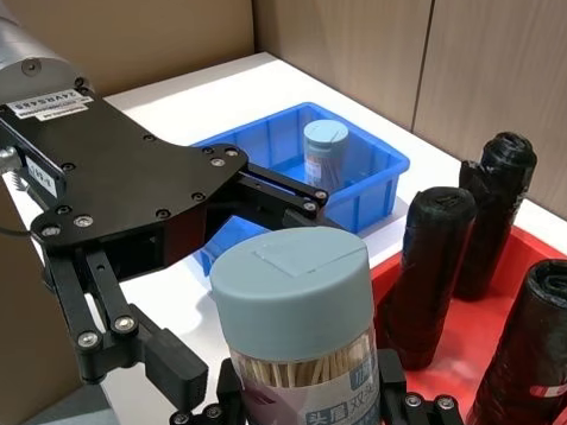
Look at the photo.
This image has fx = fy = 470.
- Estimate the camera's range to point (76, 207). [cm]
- approximately 15.9 centimetres
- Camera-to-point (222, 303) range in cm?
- approximately 12.9 centimetres
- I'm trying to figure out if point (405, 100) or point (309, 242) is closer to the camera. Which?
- point (309, 242)
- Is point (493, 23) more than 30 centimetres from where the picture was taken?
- yes
